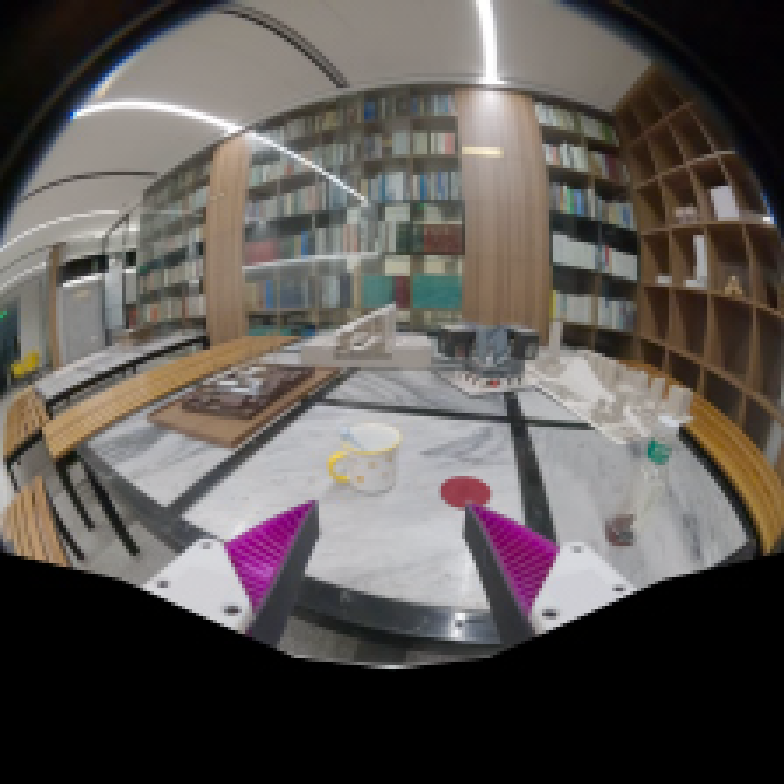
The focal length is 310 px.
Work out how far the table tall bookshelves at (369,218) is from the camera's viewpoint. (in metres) ~2.387 m
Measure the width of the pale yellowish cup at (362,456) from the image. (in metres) ~0.096 m
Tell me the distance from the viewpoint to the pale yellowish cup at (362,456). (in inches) ~18.6 in
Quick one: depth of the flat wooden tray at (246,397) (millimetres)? ~773 mm
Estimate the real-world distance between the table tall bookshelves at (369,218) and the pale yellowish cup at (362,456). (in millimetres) ~2511 mm
